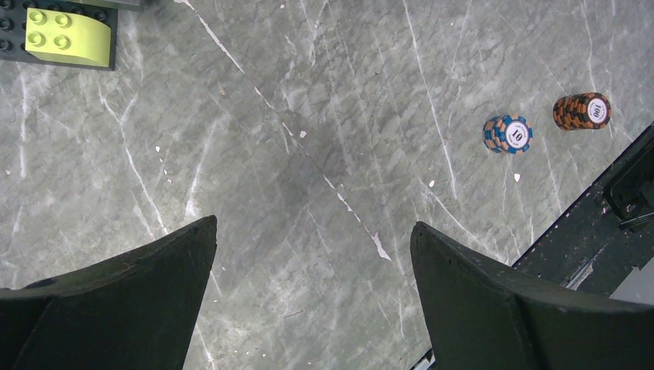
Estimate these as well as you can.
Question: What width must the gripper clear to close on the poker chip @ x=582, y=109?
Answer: About 1.5 inches

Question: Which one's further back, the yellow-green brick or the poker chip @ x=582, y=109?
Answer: The poker chip

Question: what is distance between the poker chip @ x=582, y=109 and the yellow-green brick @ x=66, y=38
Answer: About 19.0 inches

